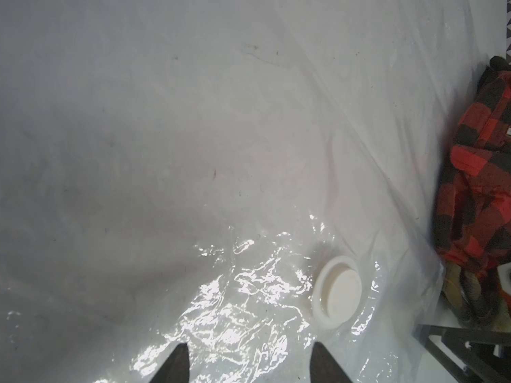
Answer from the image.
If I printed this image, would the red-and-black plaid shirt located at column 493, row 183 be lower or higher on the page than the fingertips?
Higher
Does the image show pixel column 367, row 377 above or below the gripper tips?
Below
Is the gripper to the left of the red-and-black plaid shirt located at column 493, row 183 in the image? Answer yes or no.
Yes
